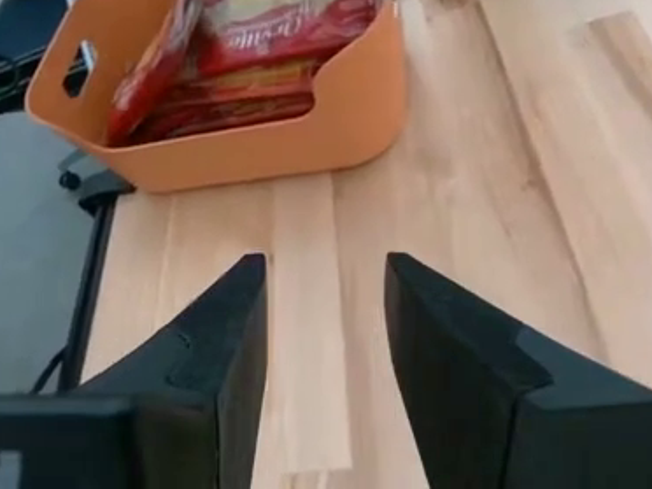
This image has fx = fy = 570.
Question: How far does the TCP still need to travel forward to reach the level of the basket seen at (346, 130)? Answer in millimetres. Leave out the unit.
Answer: 265

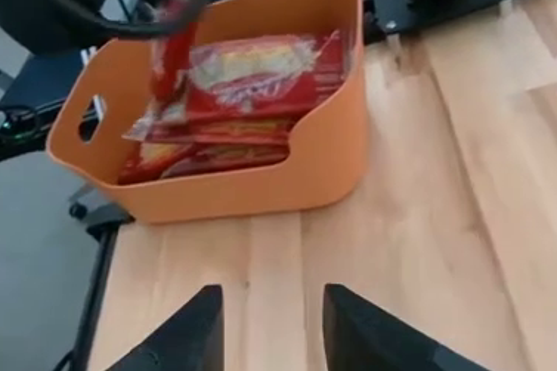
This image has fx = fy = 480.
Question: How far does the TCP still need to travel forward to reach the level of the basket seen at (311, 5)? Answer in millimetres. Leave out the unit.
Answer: 372

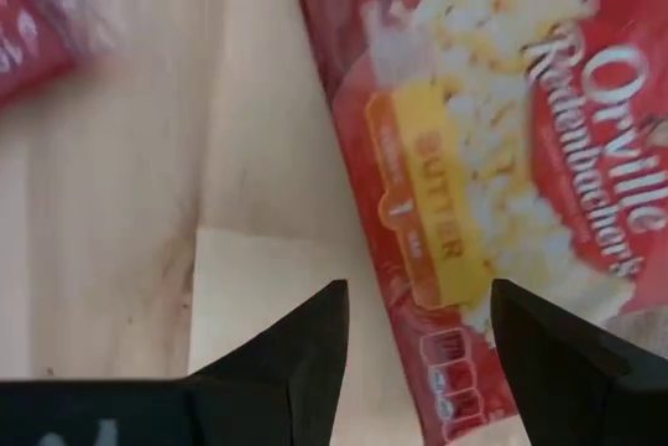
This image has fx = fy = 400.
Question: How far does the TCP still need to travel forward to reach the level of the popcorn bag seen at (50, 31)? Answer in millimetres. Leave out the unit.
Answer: 7

